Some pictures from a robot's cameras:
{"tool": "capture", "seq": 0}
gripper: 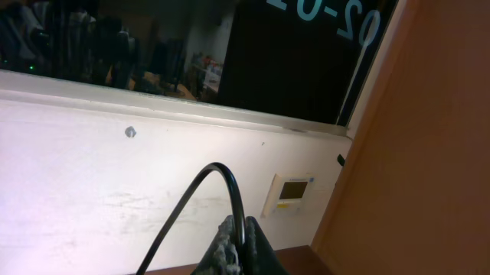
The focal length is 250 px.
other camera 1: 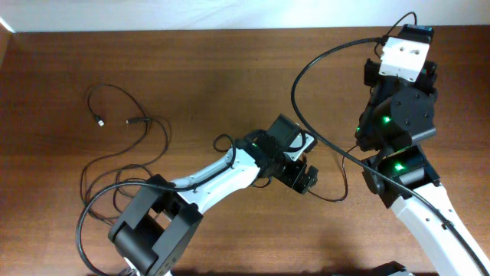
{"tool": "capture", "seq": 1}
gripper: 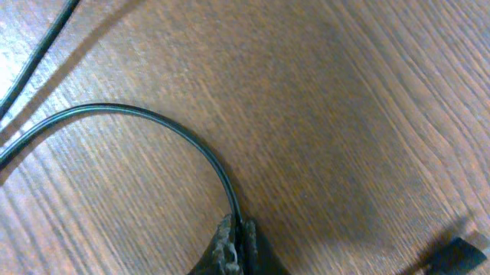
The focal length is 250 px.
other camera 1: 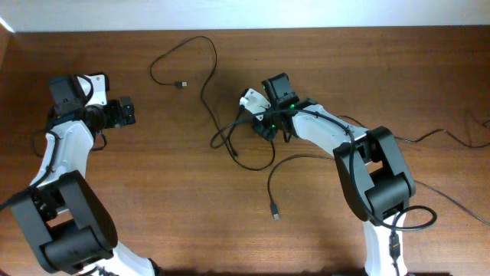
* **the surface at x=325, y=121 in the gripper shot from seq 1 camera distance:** 107 mm.
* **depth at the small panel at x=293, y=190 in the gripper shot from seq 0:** 655 mm.
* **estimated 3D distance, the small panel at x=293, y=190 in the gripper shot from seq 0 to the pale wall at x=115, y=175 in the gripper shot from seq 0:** 426 mm.
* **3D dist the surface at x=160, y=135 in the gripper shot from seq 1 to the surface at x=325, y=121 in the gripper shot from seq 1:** 70 mm.
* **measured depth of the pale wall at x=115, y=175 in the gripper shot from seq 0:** 444 mm.
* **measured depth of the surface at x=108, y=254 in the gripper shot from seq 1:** 97 mm.
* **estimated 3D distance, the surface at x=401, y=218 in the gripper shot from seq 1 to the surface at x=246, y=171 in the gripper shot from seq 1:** 68 mm.
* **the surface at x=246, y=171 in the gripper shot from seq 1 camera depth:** 103 mm.
